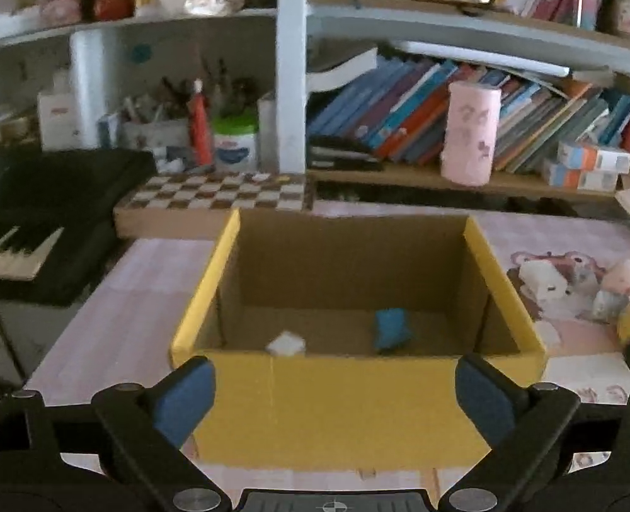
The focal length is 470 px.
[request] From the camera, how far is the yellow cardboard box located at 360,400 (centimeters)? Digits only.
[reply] 29
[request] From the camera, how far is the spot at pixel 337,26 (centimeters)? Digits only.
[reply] 88
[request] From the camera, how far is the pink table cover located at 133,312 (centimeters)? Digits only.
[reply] 50
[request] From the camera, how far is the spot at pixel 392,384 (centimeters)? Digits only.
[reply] 28
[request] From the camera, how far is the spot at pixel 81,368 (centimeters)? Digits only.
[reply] 42
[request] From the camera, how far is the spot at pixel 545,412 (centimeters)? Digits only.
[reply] 8
